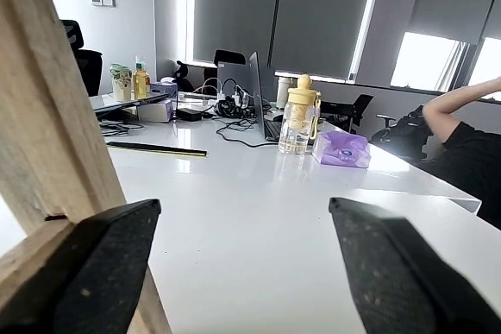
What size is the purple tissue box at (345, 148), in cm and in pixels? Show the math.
Physical size ≈ 13.0 cm
Edges: (314, 146), (368, 151)
Size in pixels = √((368 - 314)² + (151 - 146)²) = 54 px
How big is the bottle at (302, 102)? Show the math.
Physical size ≈ 18.5 cm
Edges: (294, 152), (307, 76)
Size in pixels = √((307 - 294)² + (152 - 76)²) = 77 px
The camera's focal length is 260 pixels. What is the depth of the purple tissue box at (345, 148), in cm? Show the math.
Depth = focal length × physical size / size in pixels = 260 × 13.0 / 54 = 62.6 cm
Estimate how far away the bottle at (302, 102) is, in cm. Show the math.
Depth = focal length × physical size / size in pixels = 260 × 18.5 / 77 = 62.5 cm
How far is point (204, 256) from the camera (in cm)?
26.4
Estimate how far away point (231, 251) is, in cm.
27.6
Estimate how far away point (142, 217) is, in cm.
8.8
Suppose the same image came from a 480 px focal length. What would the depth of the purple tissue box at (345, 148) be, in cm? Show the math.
Depth = focal length × physical size / size in pixels = 480 × 13.0 / 54 = 115.6 cm
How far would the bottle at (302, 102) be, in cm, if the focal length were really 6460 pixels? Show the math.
Depth = focal length × physical size / size in pixels = 6460 × 18.5 / 77 = 1552.1 cm
